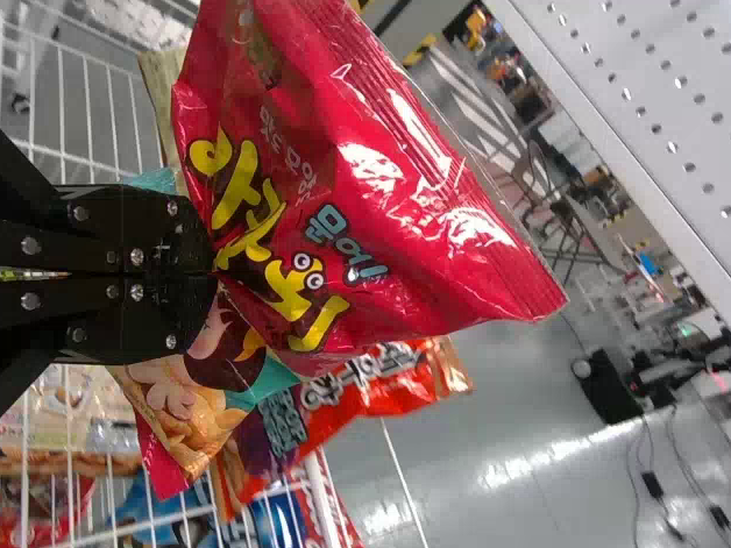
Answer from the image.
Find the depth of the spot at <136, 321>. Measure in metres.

0.130

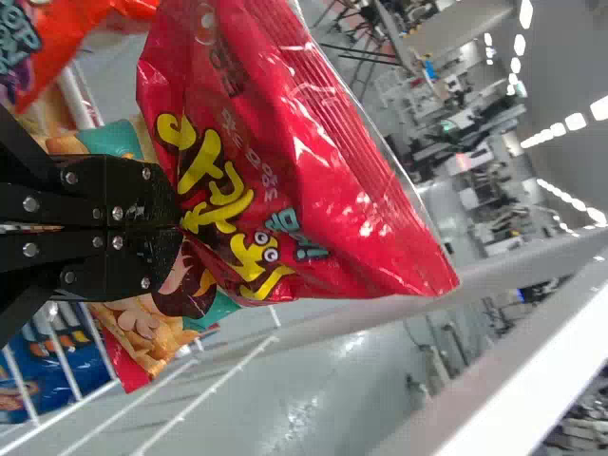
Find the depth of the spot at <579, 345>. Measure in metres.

0.092

